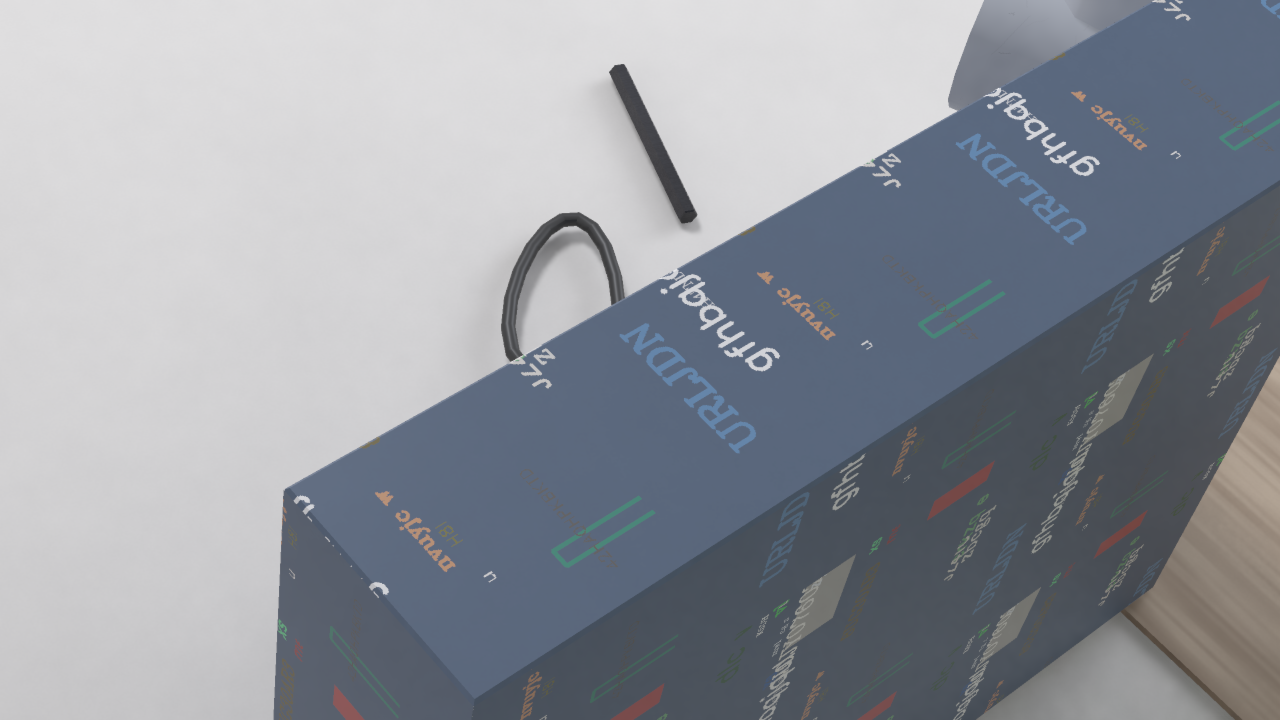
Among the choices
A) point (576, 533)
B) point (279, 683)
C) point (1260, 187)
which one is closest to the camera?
point (576, 533)

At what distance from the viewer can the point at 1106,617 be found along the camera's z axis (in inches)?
27.95

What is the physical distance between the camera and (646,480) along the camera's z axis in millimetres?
459

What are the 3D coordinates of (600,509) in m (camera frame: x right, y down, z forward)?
(-0.007, 0.028, 0.454)

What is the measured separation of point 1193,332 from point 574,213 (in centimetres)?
26.5

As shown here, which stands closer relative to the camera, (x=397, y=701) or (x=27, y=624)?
(x=397, y=701)

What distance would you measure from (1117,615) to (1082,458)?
0.156m

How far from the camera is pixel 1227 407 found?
2.097 ft

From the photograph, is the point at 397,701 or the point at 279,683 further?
the point at 279,683

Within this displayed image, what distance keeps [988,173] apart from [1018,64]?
0.429 ft

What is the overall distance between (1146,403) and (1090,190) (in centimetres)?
7.8

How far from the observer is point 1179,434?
62.4 cm

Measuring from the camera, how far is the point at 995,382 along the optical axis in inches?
19.54

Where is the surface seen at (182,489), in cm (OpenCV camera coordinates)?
(-13.4, 3.8, 70.2)

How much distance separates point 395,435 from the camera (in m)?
0.458

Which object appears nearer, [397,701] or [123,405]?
[397,701]

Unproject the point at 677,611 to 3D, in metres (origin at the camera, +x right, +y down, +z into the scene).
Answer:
(0.007, 0.048, 0.461)

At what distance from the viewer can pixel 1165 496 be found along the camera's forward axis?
659 mm

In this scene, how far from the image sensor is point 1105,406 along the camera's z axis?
1.843 feet

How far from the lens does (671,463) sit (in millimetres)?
463

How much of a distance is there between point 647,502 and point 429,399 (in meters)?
0.287

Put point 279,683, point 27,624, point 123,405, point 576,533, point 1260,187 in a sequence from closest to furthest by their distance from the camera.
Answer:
point 576,533 < point 279,683 < point 1260,187 < point 27,624 < point 123,405

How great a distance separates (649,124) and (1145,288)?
0.318m
